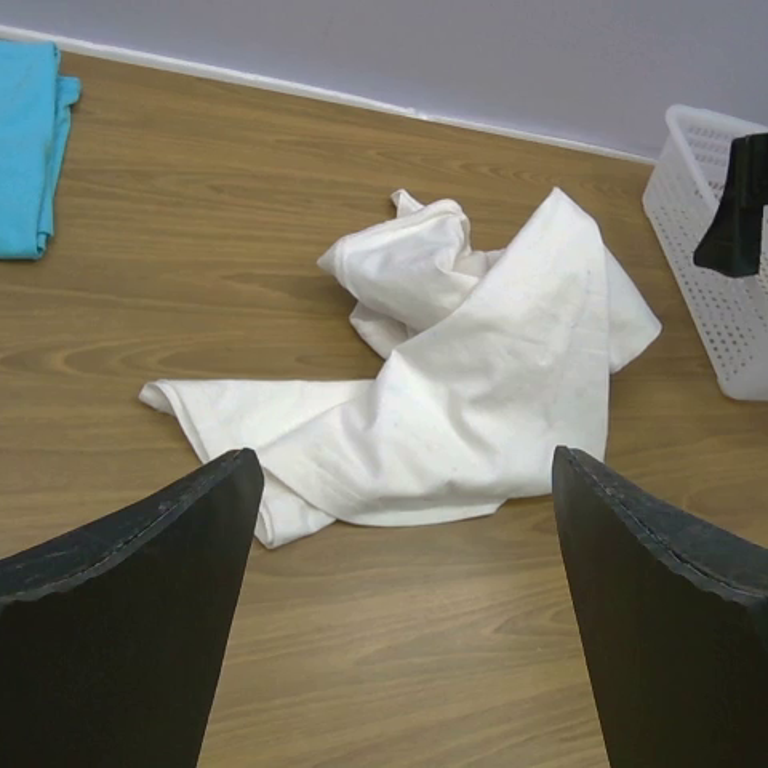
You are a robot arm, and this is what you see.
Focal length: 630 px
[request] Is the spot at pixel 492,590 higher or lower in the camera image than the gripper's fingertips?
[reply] lower
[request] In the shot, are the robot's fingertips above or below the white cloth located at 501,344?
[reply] below
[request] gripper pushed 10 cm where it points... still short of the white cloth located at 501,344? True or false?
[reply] true
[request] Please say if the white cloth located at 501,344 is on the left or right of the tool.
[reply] right
